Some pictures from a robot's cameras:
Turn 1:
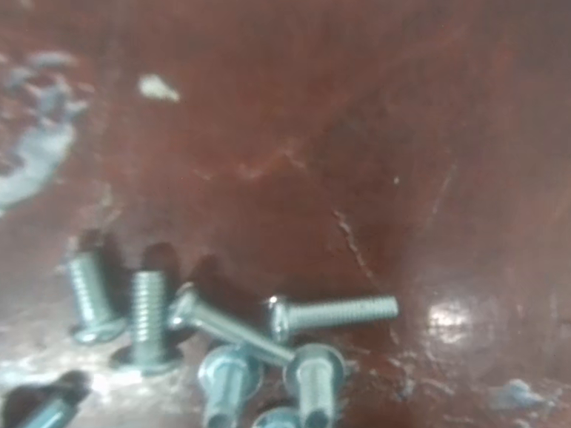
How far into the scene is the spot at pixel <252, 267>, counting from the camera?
3.6 inches
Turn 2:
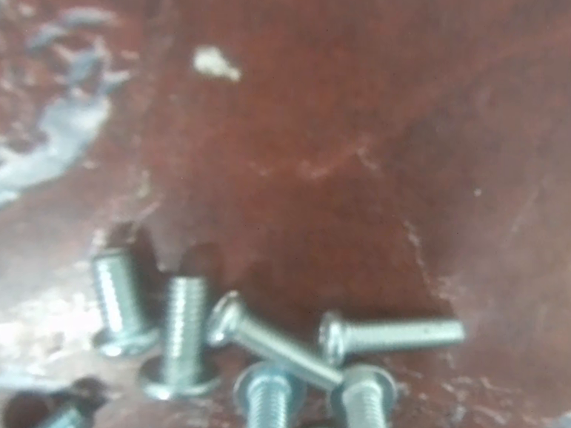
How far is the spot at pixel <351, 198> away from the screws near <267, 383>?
1.2 inches
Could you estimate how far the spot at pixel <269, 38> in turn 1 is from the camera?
3.2 inches
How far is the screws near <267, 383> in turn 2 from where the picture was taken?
3.2 inches
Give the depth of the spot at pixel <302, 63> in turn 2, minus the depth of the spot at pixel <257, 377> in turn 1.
-1.1 inches
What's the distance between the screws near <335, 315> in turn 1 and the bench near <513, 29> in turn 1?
2.1 inches
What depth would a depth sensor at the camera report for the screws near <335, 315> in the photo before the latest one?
3.5 inches
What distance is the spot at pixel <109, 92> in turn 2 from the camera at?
2.7 inches
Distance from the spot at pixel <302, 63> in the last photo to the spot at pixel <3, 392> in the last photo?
2.6 inches
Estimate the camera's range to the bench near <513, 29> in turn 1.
3.1 inches
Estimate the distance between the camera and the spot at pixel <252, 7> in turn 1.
3.1 inches
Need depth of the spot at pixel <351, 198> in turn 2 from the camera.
2.9 inches
